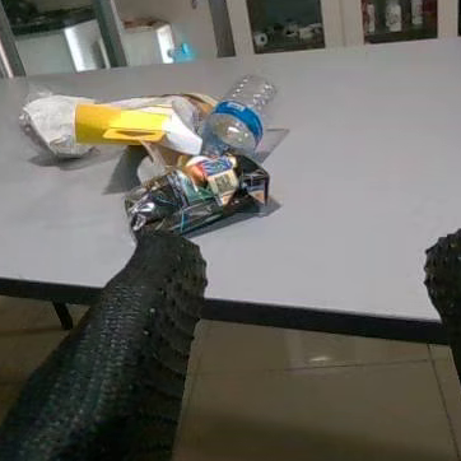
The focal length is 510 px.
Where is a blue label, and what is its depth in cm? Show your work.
Position in the image: (234, 108)
Edges: (219, 101), (261, 130)
Size in the image = sqrt((261 - 219)^2 + (130 - 101)^2) = 51 px
Real size ≈ 4.2 cm
Distance from the camera = focal length * real size / size in the image = 510 * 4.2 / 51 = 42.0 cm
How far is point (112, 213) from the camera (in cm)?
38.1
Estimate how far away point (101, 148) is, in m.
0.52
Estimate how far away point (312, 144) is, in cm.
44.2
